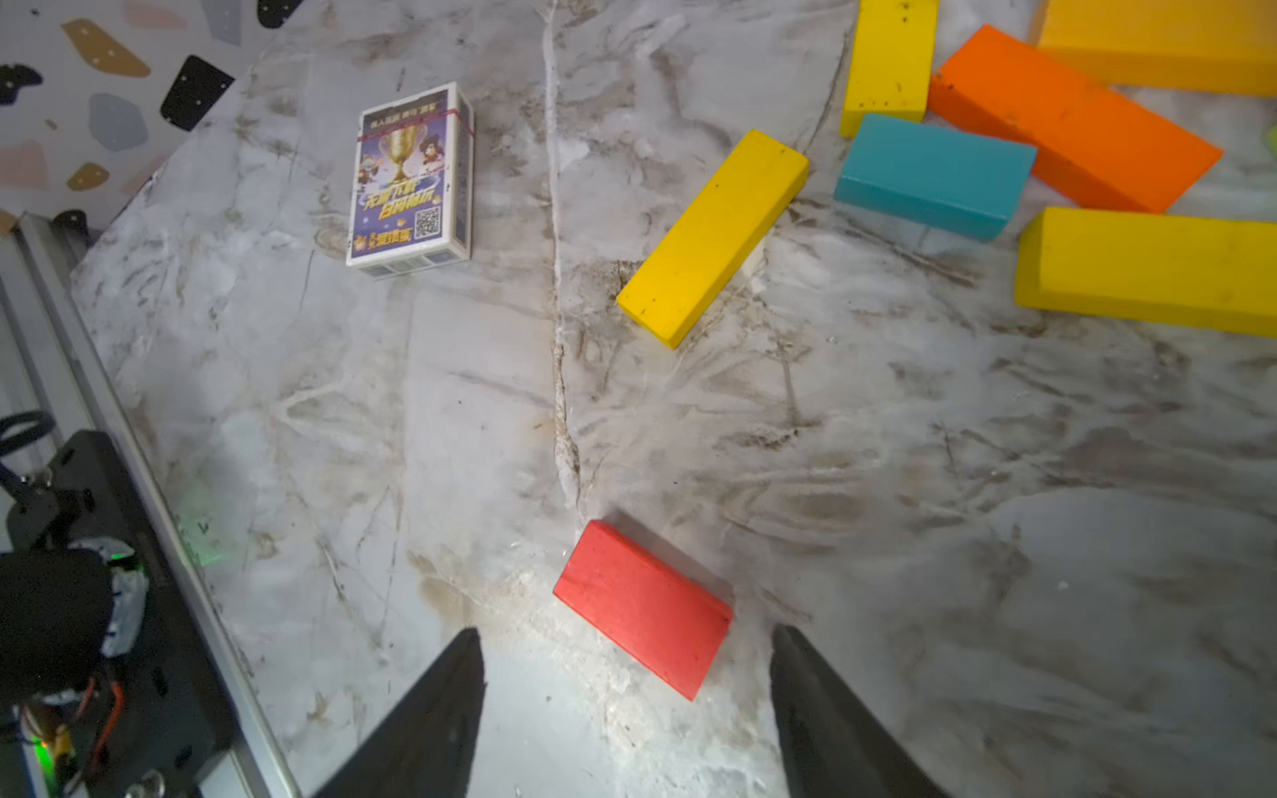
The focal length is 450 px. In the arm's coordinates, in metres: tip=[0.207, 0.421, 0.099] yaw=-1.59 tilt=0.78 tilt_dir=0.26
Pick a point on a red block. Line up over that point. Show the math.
Red block: pixel (644, 608)
Spot straight below the gripper: (680, 607)
Gap right in the image ≈ -0.013 m
Gap up in the image ≈ 0.000 m
Image right, in the arm's axes = (cos(yaw), sin(yaw)) = (cos(-1.59), sin(-1.59)) = (-0.019, -1.000)
Image up, in the arm's axes = (-sin(yaw), cos(yaw)) = (1.000, -0.019)
Move = gap right × image right + gap up × image up = -0.013 × (-0.019, -1.000) + 0.000 × (1.000, -0.019) = (0.000, 0.013) m
Goal = tip + move = (0.207, 0.421) + (0.000, 0.013) = (0.207, 0.434) m
Length of the move = √(0.000² + 0.013²) = 0.013 m
Already lined up (within 0.02 m)? 0.013 < 0.02, so yes
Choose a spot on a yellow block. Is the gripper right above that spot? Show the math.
Yellow block: pixel (713, 239)
Spot straight below the gripper: (680, 607)
Gap right in the image ≈ 0.016 m
Gap up in the image ≈ 0.131 m
Image right, in the arm's axes = (cos(yaw), sin(yaw)) = (cos(-1.59), sin(-1.59)) = (-0.019, -1.000)
Image up, in the arm's axes = (-sin(yaw), cos(yaw)) = (1.000, -0.019)
Move = gap right × image right + gap up × image up = 0.016 × (-0.019, -1.000) + 0.131 × (1.000, -0.019) = (0.131, -0.018) m
Goal = tip + move = (0.207, 0.421) + (0.131, -0.018) = (0.338, 0.403) m
Length of the move = √(0.131² + (-0.018)²) = 0.132 m
Lined up (within 0.02 m)? 0.132 ≥ 0.02, so no
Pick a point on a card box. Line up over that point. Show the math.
Card box: pixel (411, 175)
Spot straight below the gripper: (680, 607)
Gap right in the image ≈ -0.132 m
Gap up in the image ≈ 0.185 m
Image right, in the arm's axes = (cos(yaw), sin(yaw)) = (cos(-1.59), sin(-1.59)) = (-0.019, -1.000)
Image up, in the arm's axes = (-sin(yaw), cos(yaw)) = (1.000, -0.019)
Move = gap right × image right + gap up × image up = -0.132 × (-0.019, -1.000) + 0.185 × (1.000, -0.019) = (0.188, 0.128) m
Goal = tip + move = (0.207, 0.421) + (0.188, 0.128) = (0.395, 0.549) m
Length of the move = √(0.188² + 0.128²) = 0.227 m
Already lined up (within 0.02 m)? 0.227 ≥ 0.02, so no
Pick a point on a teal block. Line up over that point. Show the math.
Teal block: pixel (932, 175)
Spot straight below the gripper: (680, 607)
Gap right in the image ≈ 0.098 m
Gap up in the image ≈ 0.145 m
Image right, in the arm's axes = (cos(yaw), sin(yaw)) = (cos(-1.59), sin(-1.59)) = (-0.019, -1.000)
Image up, in the arm's axes = (-sin(yaw), cos(yaw)) = (1.000, -0.019)
Move = gap right × image right + gap up × image up = 0.098 × (-0.019, -1.000) + 0.145 × (1.000, -0.019) = (0.143, -0.101) m
Goal = tip + move = (0.207, 0.421) + (0.143, -0.101) = (0.350, 0.320) m
Length of the move = √(0.143² + (-0.101)²) = 0.175 m
Already lined up (within 0.02 m)? 0.175 ≥ 0.02, so no
